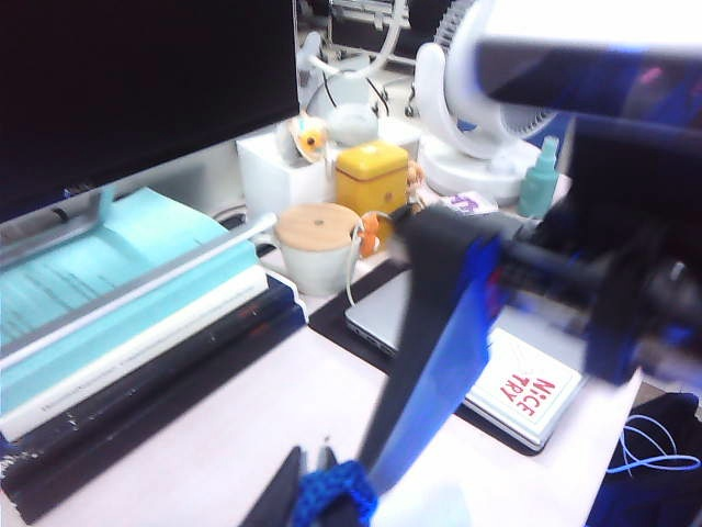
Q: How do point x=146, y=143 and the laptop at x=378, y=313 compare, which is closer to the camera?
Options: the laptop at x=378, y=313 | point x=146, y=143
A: point x=146, y=143
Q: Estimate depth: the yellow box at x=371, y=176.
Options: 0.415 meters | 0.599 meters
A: 0.599 meters
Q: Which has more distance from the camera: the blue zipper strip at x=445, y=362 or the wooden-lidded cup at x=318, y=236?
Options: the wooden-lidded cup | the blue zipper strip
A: the wooden-lidded cup
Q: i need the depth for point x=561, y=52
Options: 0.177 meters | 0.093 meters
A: 0.093 meters
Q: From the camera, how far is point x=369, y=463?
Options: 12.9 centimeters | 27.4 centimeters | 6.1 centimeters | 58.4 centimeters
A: 12.9 centimeters
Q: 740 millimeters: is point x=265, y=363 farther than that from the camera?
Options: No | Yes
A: No
